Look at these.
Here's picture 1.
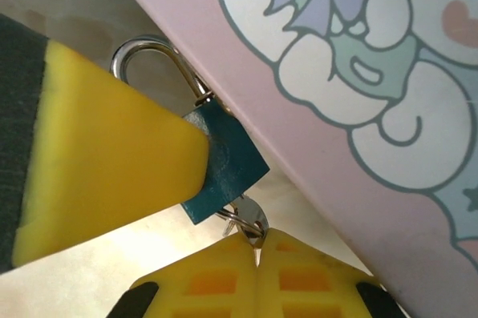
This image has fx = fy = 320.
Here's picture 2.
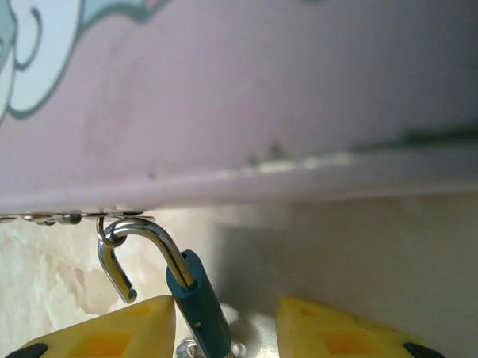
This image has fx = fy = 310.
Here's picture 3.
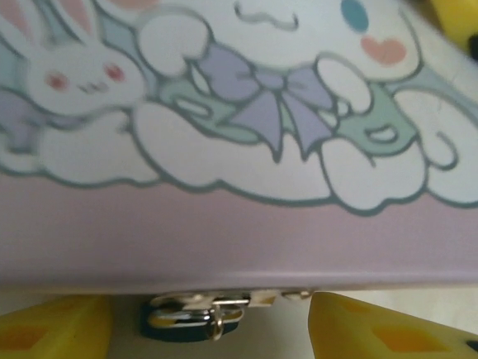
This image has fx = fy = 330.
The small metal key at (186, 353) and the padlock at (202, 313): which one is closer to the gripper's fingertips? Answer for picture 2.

padlock

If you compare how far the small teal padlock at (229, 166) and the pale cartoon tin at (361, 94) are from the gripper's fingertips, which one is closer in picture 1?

small teal padlock

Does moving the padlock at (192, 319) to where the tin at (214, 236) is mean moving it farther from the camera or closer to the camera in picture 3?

closer

